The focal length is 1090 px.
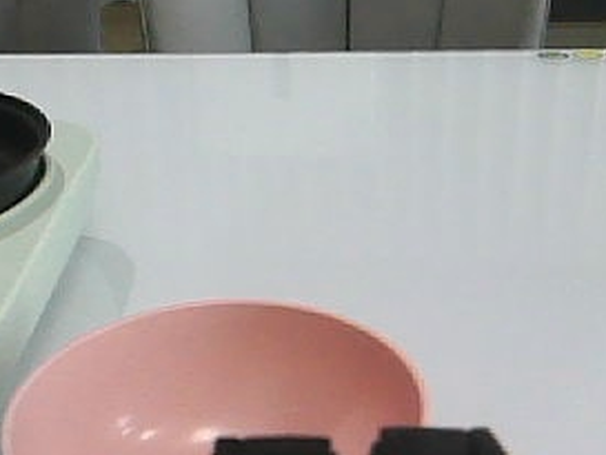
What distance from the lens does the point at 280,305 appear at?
40.0cm

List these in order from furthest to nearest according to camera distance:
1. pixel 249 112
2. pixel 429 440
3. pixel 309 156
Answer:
pixel 249 112 > pixel 309 156 > pixel 429 440

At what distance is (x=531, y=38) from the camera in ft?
3.97

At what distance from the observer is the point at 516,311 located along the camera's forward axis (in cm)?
52.1

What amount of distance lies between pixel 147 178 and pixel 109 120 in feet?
0.36

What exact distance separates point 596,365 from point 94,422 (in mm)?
224

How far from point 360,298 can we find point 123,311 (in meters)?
0.12

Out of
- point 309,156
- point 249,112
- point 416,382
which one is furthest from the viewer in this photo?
point 249,112

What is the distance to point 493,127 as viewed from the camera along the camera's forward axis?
743 millimetres

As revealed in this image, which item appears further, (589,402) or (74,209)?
(74,209)

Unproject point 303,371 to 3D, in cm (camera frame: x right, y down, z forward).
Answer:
(0.0, 5.2, 39.7)

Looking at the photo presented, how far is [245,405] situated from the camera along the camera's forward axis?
1.317 feet

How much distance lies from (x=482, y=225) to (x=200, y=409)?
0.26m

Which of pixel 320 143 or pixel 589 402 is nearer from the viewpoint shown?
pixel 589 402

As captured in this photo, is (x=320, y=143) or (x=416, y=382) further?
(x=320, y=143)

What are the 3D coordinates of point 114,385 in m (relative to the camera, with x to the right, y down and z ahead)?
(-0.066, 0.055, 0.386)

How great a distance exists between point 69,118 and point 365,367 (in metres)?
0.45

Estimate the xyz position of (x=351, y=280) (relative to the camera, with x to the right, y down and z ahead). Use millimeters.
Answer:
(25, 27, 550)

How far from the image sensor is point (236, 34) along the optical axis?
131.2 cm

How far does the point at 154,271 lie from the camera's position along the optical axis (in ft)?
1.83

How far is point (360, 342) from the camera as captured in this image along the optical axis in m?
0.38

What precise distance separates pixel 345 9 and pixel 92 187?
33.80 inches

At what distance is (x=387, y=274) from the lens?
55.7cm
